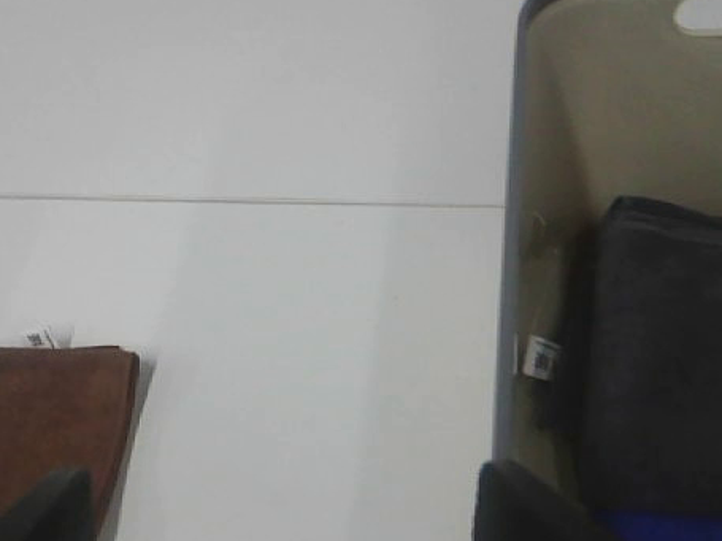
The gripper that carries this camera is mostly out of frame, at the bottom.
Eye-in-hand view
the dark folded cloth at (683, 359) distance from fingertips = 40.8 centimeters
